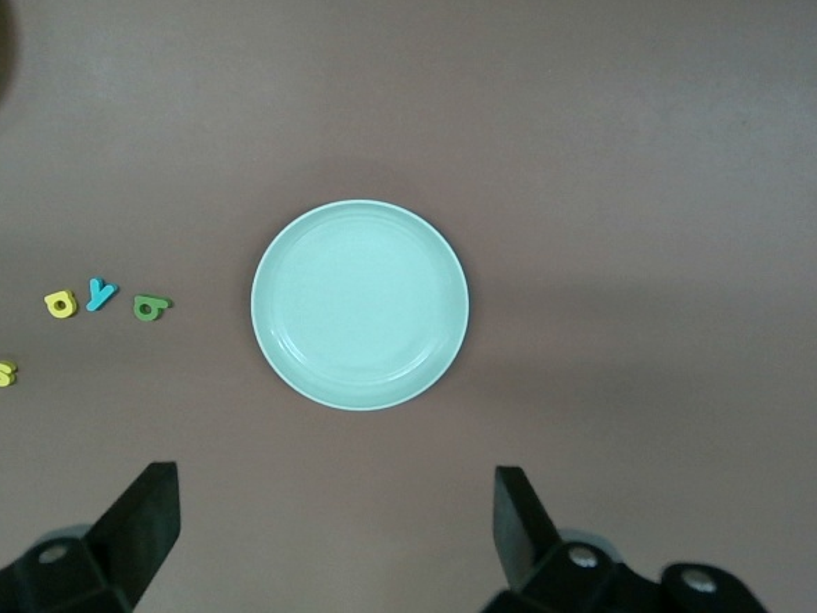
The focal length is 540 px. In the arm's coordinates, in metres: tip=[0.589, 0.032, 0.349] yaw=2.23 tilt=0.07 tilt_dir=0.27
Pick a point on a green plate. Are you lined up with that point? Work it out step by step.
Green plate: at (361, 304)
Spot straight below the gripper: (371, 279)
Gap right in the image: about -0.010 m
Gap up in the image: about -0.024 m
Image right, in the arm's axes = (cos(yaw), sin(yaw)) = (cos(2.23), sin(2.23)) = (-0.612, 0.790)
Image up, in the arm's axes = (-sin(yaw), cos(yaw)) = (-0.790, -0.612)
Move = gap right * image right + gap up * image up = -0.010 * (-0.612, 0.790) + (-0.024) * (-0.790, -0.612) = (0.025, 0.007) m
New position = tip + move = (0.589, 0.032) + (0.025, 0.007) = (0.614, 0.039) m
Distance to move = sqrt(0.025^2 + 0.007^2) = 0.026 m
Lined up (within 0.02 m)? 0.026 >= 0.02, so no
